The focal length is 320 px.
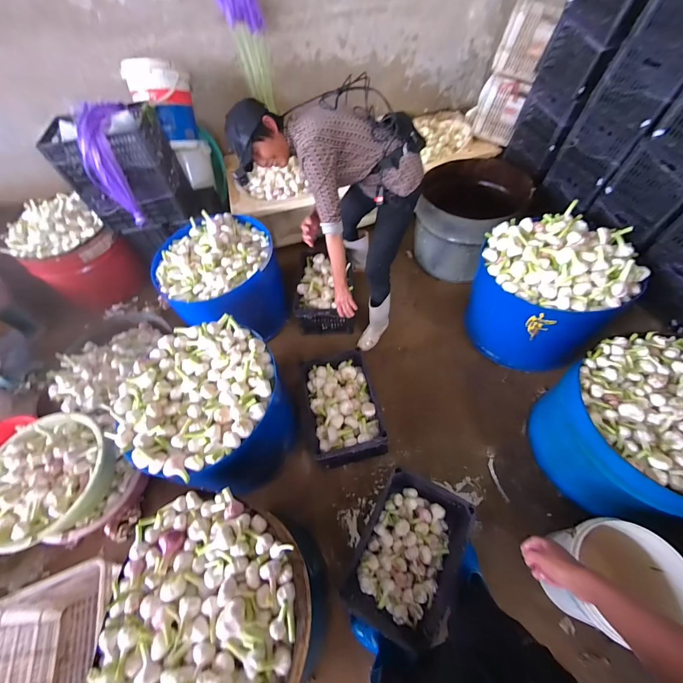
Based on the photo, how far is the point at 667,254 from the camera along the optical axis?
129.1cm

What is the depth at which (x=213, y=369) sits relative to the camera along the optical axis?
1.162 m

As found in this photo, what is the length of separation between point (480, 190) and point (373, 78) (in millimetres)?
1002

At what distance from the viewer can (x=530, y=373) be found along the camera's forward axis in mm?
1549

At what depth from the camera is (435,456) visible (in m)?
1.601

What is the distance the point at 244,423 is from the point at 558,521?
4.538 ft

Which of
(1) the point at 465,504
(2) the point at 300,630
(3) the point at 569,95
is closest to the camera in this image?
(2) the point at 300,630

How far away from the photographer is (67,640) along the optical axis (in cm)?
109.5

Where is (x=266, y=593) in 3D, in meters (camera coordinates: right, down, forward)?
(-0.188, 0.635, 0.800)

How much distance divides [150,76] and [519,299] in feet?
6.486

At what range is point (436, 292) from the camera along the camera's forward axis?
6.871 feet

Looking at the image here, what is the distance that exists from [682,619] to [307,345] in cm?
164.3

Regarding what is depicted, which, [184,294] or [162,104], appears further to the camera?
[162,104]

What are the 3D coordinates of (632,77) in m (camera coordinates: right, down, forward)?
(1.131, -1.028, 1.236)

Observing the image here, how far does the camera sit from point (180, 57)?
170.2 cm

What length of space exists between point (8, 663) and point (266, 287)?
1519mm

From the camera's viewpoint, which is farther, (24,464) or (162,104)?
(162,104)

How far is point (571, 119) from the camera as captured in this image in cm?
149.2

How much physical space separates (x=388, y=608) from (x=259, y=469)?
0.634 meters

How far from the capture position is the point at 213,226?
157.4cm

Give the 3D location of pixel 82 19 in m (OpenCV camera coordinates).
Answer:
(-1.238, -1.541, 1.519)

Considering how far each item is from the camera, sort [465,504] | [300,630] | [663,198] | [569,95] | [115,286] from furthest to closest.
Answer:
[115,286]
[569,95]
[663,198]
[465,504]
[300,630]

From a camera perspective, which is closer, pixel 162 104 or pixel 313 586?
pixel 313 586
